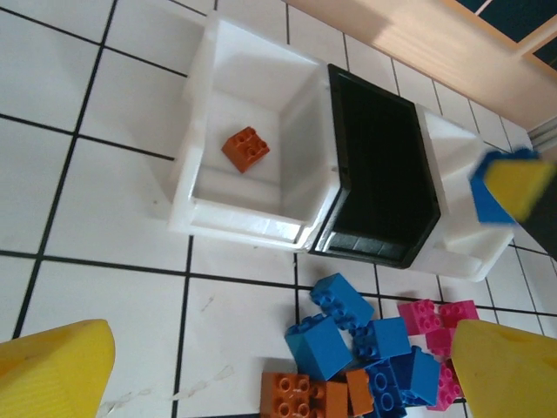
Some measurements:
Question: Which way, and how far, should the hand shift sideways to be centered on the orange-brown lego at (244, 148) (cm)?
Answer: Left by 3.2 cm.

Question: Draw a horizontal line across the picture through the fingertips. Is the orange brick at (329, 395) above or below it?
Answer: Below.

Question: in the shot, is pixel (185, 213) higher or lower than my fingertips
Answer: Higher.

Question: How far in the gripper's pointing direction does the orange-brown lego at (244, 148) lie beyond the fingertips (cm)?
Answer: About 24.1 cm.

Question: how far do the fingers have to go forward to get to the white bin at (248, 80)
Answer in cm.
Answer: About 29.4 cm.

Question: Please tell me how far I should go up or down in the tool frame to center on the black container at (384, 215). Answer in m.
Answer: Down by 0.102 m.

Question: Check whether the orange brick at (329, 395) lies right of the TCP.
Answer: Yes.

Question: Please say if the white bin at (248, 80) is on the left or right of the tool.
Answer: Left.

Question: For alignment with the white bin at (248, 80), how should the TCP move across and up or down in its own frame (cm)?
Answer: Left by 3.1 cm / up by 3.7 cm.

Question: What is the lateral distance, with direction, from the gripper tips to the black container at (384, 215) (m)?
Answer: Right by 0.116 m.

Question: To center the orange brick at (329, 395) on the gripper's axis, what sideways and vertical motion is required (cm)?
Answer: Right by 3.7 cm / down by 16.3 cm.

